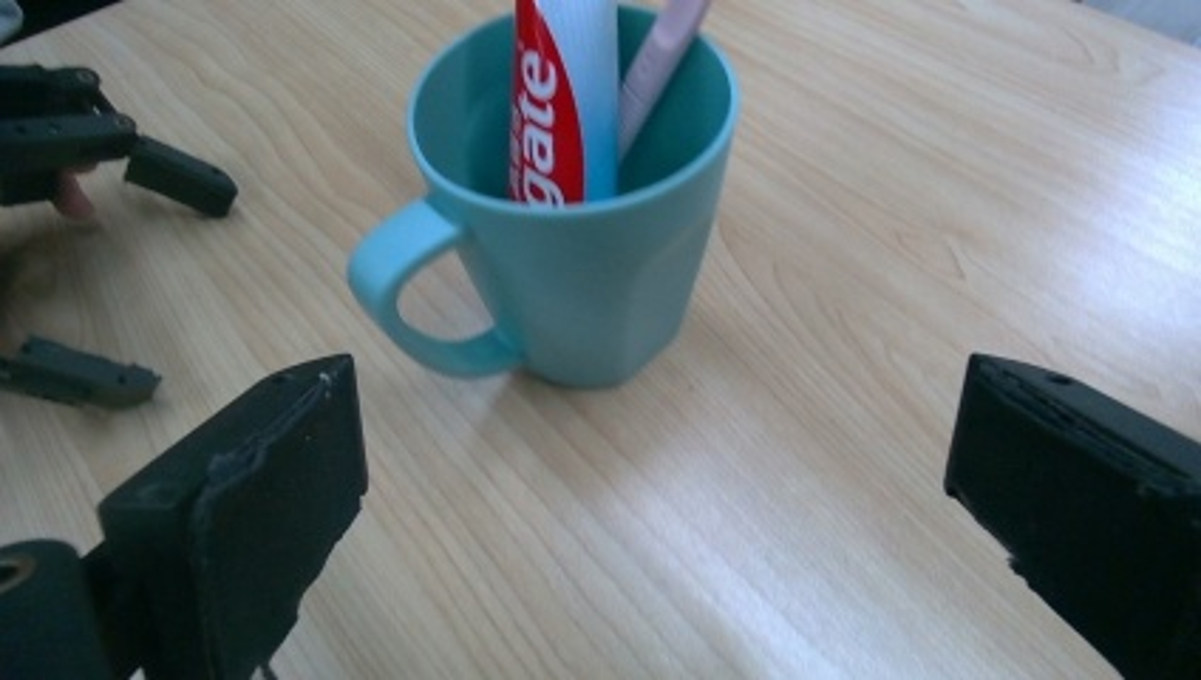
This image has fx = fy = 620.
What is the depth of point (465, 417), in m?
0.22
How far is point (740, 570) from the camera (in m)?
0.19
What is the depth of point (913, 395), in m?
0.22
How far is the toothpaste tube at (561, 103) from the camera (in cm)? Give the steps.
True span ≈ 2.7 cm
Endpoints: (514, 103), (616, 103)
Apparent span = 616 - 514 = 102 px
Depth = focal length * true span / apparent span = 620 * 2.7 / 102 = 16.4 cm
